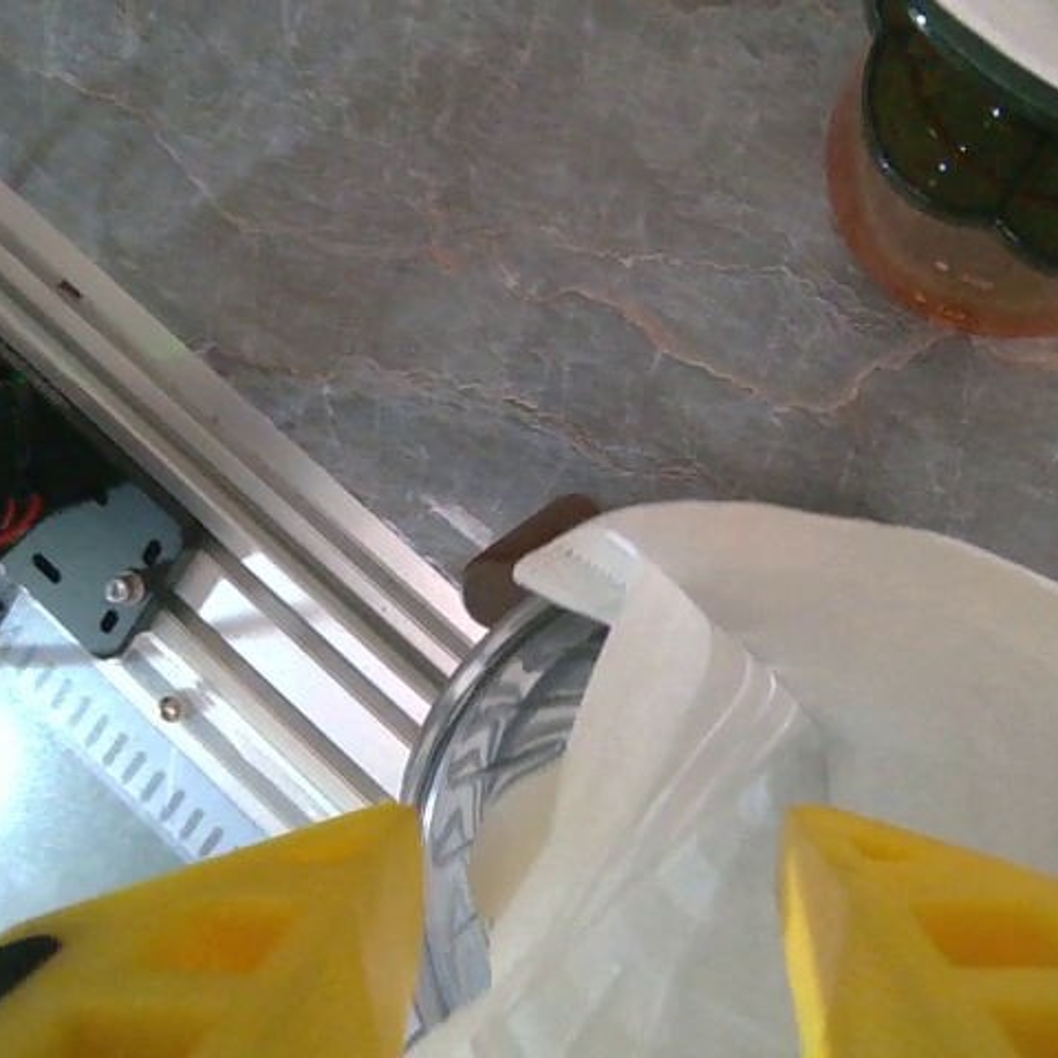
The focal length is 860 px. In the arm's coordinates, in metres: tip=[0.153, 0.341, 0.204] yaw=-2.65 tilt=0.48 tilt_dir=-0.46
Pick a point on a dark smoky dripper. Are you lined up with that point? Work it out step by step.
Dark smoky dripper: at (1001, 137)
Going straight down, the gripper lands at: (770, 593)
Offset right in the image ≈ 0.051 m
Offset up in the image ≈ 0.103 m
Image right, in the arm's axes = (cos(yaw), sin(yaw)) = (cos(-2.65), sin(-2.65)) = (-0.882, -0.472)
Image up, in the arm's axes = (-sin(yaw), cos(yaw)) = (0.472, -0.882)
Move = offset right · image right + offset up · image up = 0.051 · (-0.882, -0.472) + 0.103 · (0.472, -0.882) = (0.004, -0.115) m
New position = tip + move = (0.153, 0.341) + (0.004, -0.115) = (0.157, 0.226) m
Distance to move = √(0.004² + (-0.115)²) = 0.115 m
Lined up (within 0.02 m)? 0.115 ≥ 0.02, so no
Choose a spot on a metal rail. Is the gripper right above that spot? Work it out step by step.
Metal rail: at (219, 508)
Going straight down, the gripper lands at: (770, 593)
Offset right in the image ≈ -0.205 m
Offset up in the image ≈ 0.024 m
Image right, in the arm's axes = (cos(yaw), sin(yaw)) = (cos(-2.65), sin(-2.65)) = (-0.882, -0.472)
Image up, in the arm's axes = (-sin(yaw), cos(yaw)) = (0.472, -0.882)
Move = offset right · image right + offset up · image up = -0.205 · (-0.882, -0.472) + 0.024 · (0.472, -0.882) = (0.192, 0.076) m
New position = tip + move = (0.153, 0.341) + (0.192, 0.076) = (0.345, 0.417) m
Distance to move = √(0.192² + 0.076²) = 0.206 m
Lined up (within 0.02 m)? 0.206 ≥ 0.02, so no
